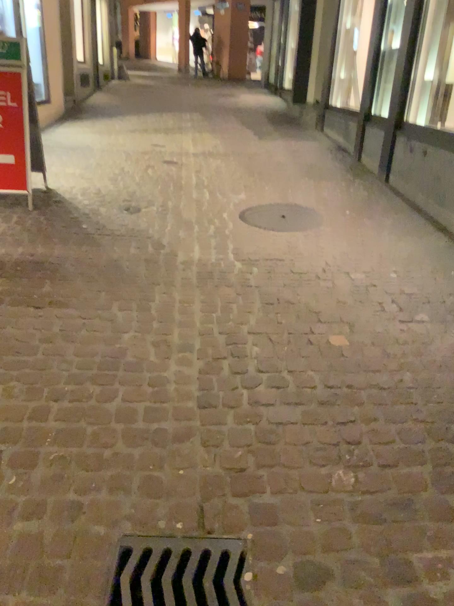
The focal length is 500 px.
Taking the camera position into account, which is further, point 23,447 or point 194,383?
point 194,383

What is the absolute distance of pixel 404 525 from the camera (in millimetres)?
1486

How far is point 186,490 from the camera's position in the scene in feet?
5.30

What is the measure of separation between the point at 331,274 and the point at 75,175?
9.41 feet

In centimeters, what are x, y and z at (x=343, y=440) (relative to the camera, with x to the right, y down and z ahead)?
(42, 52, 180)

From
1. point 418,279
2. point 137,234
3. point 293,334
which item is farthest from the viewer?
point 137,234

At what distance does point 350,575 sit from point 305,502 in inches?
10.2

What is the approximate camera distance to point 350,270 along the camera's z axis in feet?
10.4

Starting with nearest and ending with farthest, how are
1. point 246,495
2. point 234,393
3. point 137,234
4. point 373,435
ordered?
1. point 246,495
2. point 373,435
3. point 234,393
4. point 137,234

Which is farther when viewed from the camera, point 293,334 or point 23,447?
point 293,334

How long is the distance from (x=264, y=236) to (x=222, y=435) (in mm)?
2089

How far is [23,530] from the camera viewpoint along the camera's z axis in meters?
1.43

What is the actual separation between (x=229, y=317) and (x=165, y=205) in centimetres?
193

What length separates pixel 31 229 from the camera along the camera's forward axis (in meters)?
3.52

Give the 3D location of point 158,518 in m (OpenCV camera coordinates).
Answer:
(-0.20, 0.67, 1.52)

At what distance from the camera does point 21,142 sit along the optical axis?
12.3 ft

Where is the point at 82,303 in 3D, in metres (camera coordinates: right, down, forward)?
(-0.75, 0.03, 2.63)

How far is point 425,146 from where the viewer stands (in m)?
4.38

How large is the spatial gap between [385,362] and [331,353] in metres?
0.24

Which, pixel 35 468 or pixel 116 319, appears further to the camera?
pixel 116 319

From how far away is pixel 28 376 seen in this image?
2.04 meters

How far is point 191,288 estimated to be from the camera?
287 cm

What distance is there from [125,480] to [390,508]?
0.84 metres
